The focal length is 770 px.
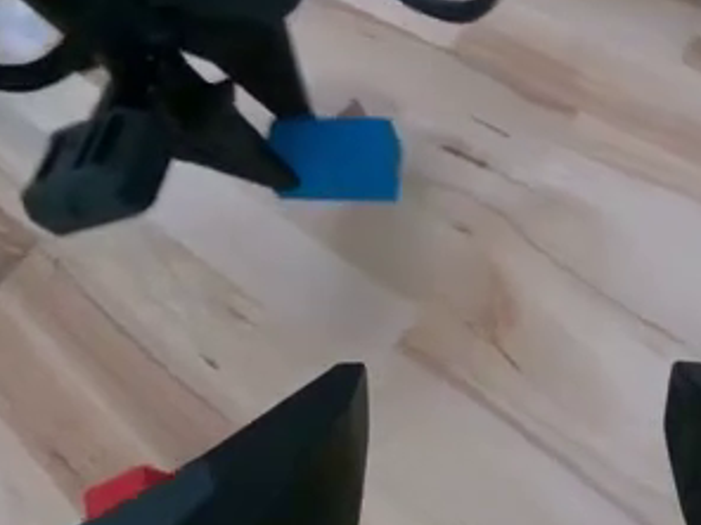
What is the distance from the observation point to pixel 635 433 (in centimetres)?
30.2

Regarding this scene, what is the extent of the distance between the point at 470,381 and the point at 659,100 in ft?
0.554

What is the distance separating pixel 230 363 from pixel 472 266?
0.426 ft

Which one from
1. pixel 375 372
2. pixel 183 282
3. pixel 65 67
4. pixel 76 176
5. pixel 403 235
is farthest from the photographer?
pixel 183 282

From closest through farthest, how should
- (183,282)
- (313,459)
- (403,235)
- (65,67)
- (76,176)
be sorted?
(313,459)
(76,176)
(65,67)
(403,235)
(183,282)

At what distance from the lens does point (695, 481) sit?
9.1 cm

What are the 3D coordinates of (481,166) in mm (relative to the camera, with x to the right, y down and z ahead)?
(68, -49, 389)

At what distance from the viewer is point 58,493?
0.399m

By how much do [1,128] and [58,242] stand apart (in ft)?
0.404

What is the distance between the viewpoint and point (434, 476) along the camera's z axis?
32.7cm

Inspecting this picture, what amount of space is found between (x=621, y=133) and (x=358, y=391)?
0.308 metres

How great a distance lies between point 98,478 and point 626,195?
29.0cm

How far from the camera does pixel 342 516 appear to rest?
91 mm

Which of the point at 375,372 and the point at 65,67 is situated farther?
the point at 375,372

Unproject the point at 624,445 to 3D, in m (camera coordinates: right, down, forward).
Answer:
(0.111, 0.075, 0.302)

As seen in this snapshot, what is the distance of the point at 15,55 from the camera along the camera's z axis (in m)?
0.579

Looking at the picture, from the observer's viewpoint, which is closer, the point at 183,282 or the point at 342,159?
the point at 342,159

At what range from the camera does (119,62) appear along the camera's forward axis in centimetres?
30.0

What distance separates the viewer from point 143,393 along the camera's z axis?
406 millimetres

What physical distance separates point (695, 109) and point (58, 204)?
0.926 feet

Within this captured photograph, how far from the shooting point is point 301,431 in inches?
3.26

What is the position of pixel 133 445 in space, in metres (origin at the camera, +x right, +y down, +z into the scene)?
(-0.105, 0.090, 0.394)
